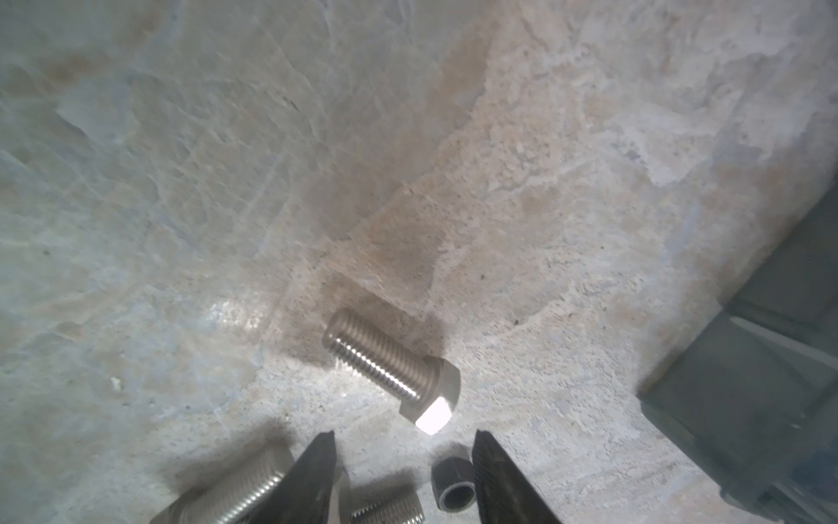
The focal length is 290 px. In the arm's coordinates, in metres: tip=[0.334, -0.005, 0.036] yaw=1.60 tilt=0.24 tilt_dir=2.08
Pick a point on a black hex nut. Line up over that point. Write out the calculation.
Black hex nut: pixel (452, 474)
Where the gripper would land: (394, 414)
Error right in the picture ≈ 0.029 m
Error up in the picture ≈ -0.047 m
Picture right, in the arm's axes = (cos(yaw), sin(yaw)) = (cos(1.60), sin(1.60)) = (-0.029, 1.000)
Picture up, in the arm's axes = (-sin(yaw), cos(yaw)) = (-1.000, -0.029)
Move = error right × picture right + error up × picture up = 0.029 × (-0.029, 1.000) + (-0.047) × (-1.000, -0.029) = (0.046, 0.030) m
New position = tip + move = (0.334, -0.005) + (0.046, 0.030) = (0.380, 0.025) m
Length of the move = √(0.046² + 0.030²) = 0.055 m
Lined up to begin with (within 0.02 m)? 0.055 ≥ 0.02, so no
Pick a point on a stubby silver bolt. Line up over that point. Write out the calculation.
Stubby silver bolt: pixel (423, 380)
Where the gripper would land: (394, 414)
Error right in the picture ≈ 0.010 m
Error up in the picture ≈ 0.014 m
Picture right, in the arm's axes = (cos(yaw), sin(yaw)) = (cos(1.60), sin(1.60)) = (-0.029, 1.000)
Picture up, in the arm's axes = (-sin(yaw), cos(yaw)) = (-1.000, -0.029)
Move = error right × picture right + error up × picture up = 0.010 × (-0.029, 1.000) + 0.014 × (-1.000, -0.029) = (-0.014, 0.010) m
New position = tip + move = (0.334, -0.005) + (-0.014, 0.010) = (0.320, 0.005) m
Length of the move = √((-0.014)² + 0.010²) = 0.017 m
Lined up to begin with (within 0.02 m)? 0.017 < 0.02, so yes
